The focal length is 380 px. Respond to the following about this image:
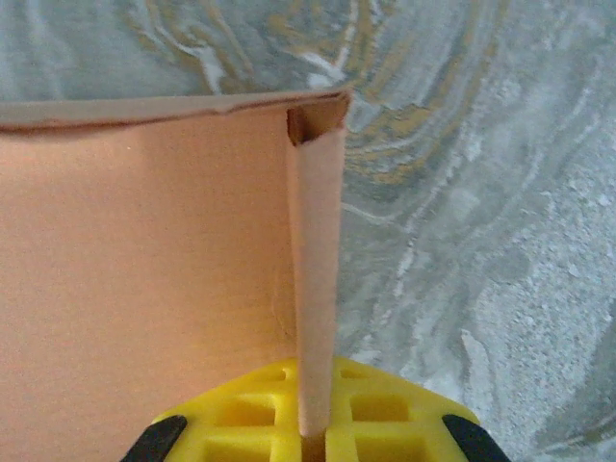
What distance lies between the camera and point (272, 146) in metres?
0.082

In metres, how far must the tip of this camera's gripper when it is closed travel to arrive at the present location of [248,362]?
0.019

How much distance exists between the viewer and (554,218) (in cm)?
10.7

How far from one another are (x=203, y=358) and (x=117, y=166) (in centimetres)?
5.2

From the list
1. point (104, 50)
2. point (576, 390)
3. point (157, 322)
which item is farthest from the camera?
point (576, 390)

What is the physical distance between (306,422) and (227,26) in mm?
75

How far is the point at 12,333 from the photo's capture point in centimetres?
8.4

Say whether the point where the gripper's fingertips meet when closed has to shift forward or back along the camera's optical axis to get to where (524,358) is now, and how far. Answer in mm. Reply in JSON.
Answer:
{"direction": "forward", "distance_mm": 33}

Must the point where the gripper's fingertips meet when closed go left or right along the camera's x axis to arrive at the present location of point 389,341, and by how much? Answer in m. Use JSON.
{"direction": "right", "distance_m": 0.022}

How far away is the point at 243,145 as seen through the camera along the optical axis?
0.262ft

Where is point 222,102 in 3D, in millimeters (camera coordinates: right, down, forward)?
(-18, -26, 77)

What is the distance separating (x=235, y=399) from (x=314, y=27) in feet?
0.246

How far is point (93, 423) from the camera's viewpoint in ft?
0.321

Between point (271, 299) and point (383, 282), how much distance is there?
3.1cm

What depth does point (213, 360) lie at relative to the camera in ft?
0.322

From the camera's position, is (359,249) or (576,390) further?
(576,390)

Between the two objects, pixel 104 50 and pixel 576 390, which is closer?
pixel 104 50

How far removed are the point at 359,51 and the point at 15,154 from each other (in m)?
0.072

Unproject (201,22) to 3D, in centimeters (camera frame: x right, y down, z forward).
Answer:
(-2.1, -4.0, 7.1)

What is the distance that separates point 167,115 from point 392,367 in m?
0.093

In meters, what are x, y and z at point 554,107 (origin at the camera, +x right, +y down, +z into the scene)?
(0.062, -0.032, 0.094)

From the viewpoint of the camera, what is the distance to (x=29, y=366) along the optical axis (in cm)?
8.8

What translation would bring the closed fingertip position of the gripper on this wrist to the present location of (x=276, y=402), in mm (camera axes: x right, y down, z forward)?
(-7, -3, -23)

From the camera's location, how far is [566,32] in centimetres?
8.8

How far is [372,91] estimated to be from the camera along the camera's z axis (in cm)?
8.3

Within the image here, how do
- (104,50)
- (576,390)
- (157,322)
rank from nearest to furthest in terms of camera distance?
(104,50) < (157,322) < (576,390)
